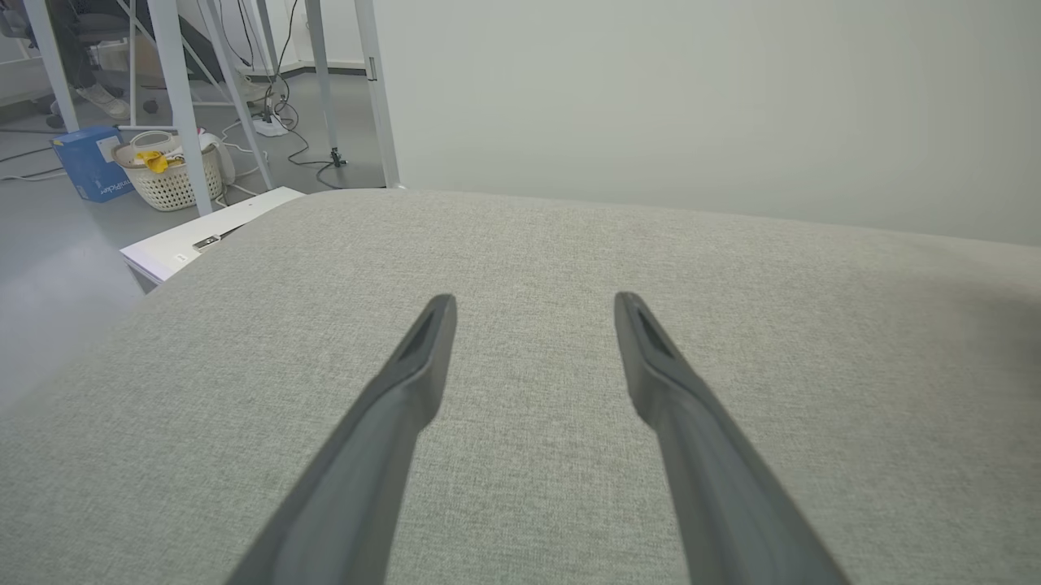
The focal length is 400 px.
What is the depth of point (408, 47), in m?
0.553
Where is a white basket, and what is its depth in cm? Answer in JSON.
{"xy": [164, 188], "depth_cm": 98.6}
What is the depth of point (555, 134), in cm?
58.5
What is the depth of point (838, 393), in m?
0.208
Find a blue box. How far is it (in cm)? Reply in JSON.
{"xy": [84, 147], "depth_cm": 100.0}
